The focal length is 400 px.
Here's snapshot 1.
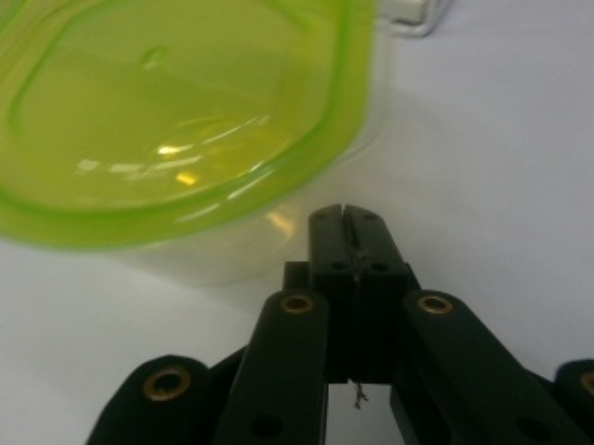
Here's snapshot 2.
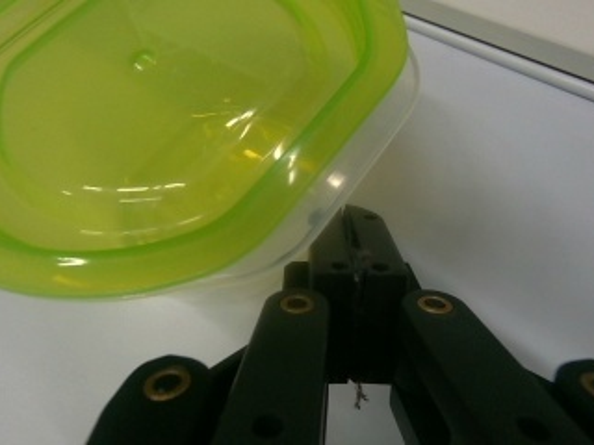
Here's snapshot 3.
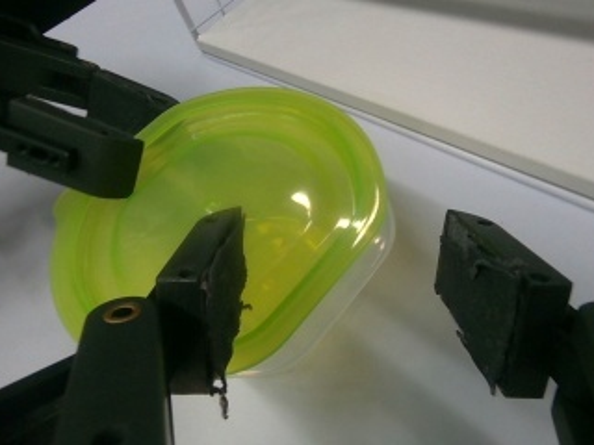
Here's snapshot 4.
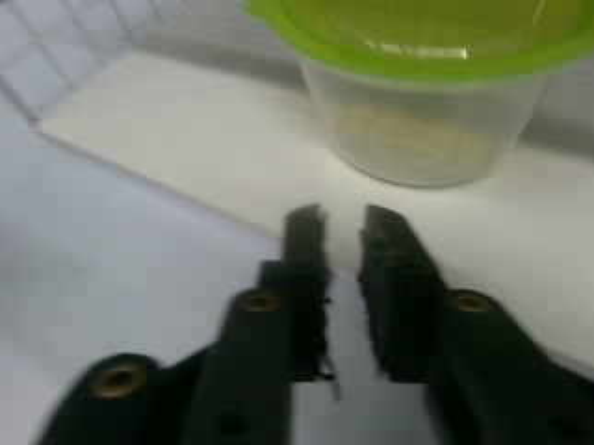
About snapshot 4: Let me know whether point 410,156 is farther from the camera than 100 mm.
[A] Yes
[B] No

A

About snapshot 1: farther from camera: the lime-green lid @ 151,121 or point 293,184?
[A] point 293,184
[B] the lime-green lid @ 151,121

B

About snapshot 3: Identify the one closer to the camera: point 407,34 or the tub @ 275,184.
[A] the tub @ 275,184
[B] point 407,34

A

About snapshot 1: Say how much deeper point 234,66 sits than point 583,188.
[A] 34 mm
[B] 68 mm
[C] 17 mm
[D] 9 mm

A

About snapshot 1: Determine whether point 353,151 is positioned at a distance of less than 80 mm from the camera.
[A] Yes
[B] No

B

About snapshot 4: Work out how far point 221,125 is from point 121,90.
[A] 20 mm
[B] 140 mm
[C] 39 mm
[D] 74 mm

D

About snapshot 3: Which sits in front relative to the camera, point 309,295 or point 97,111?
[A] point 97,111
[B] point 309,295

B

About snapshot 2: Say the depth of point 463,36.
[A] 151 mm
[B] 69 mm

A

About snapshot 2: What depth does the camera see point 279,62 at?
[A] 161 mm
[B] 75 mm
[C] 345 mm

A

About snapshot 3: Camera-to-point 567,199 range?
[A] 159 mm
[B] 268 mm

A

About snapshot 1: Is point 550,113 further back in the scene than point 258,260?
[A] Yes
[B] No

A

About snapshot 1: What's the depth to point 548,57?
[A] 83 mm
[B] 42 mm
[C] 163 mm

C

